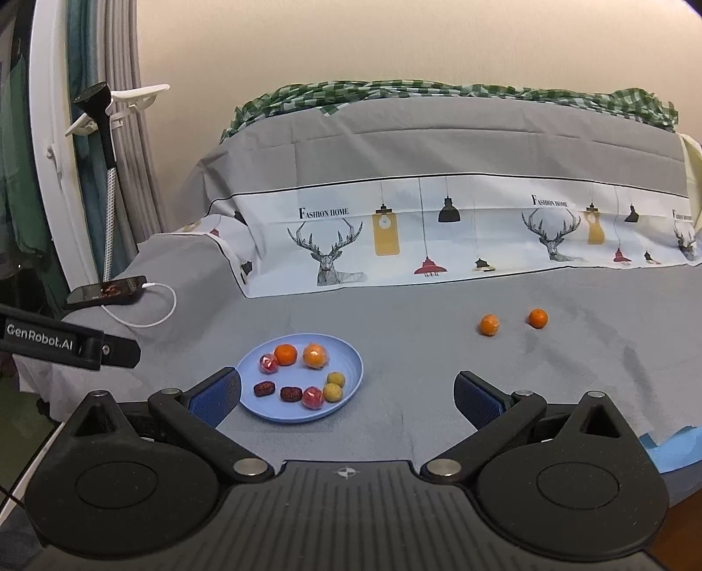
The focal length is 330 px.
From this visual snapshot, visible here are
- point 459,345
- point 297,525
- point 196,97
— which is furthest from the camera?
point 196,97

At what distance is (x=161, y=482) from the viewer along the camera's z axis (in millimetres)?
47

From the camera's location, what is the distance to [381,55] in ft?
2.648

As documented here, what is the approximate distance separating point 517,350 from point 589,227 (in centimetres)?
54.0

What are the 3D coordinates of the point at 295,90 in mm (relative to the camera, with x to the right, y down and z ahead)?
(-158, -616, 841)

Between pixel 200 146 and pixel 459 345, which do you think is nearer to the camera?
pixel 459 345

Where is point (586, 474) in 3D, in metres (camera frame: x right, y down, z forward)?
(0.048, 0.036, 0.045)

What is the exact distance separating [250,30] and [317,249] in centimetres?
80.8

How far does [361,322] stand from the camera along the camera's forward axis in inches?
24.87

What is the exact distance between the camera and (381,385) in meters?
0.472

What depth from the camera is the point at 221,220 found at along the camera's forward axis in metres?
0.791

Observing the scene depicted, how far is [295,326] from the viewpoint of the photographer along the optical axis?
0.640 m

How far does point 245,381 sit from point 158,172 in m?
1.003

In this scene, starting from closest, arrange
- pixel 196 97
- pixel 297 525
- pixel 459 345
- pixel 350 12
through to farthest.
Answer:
pixel 297 525
pixel 459 345
pixel 350 12
pixel 196 97

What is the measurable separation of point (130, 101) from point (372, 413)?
3.203 ft

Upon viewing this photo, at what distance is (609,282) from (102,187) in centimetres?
145.7

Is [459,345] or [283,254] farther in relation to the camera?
[283,254]

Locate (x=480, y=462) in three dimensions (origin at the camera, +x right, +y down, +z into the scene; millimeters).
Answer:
(28, 35, 58)

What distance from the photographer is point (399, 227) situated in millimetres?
823

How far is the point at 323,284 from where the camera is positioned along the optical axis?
0.790 metres

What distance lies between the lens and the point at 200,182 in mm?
867

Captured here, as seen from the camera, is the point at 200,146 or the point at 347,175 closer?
the point at 347,175

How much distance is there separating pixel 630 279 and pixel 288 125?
1.008m
